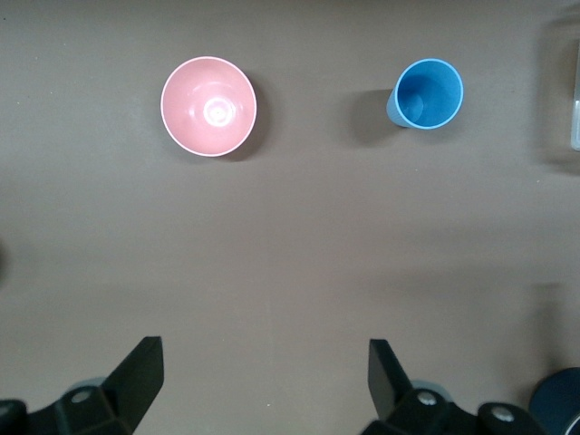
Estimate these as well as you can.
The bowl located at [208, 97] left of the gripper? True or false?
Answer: true
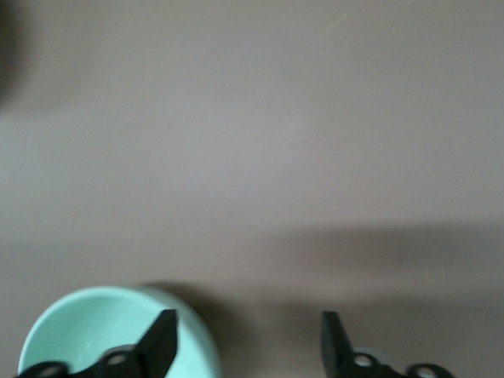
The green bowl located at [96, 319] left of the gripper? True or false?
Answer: true
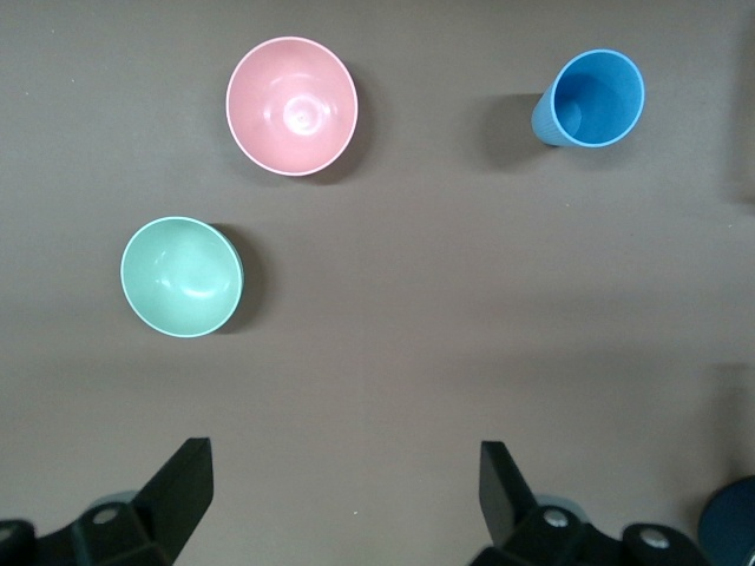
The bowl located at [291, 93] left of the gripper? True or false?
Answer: true
